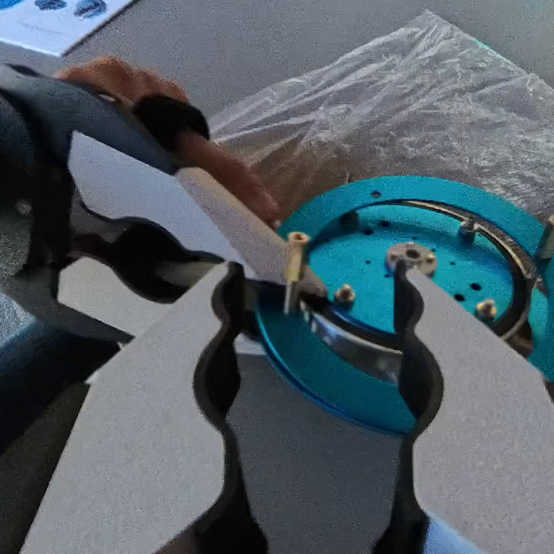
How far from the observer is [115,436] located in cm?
8.3

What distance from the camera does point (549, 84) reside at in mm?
304

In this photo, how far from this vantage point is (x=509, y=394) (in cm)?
8.5

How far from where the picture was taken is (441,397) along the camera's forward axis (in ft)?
0.283

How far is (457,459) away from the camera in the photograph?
7.4 cm

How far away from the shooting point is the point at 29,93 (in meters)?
0.202

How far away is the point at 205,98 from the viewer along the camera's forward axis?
373 millimetres

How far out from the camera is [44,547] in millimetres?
67

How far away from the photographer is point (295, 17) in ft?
1.357
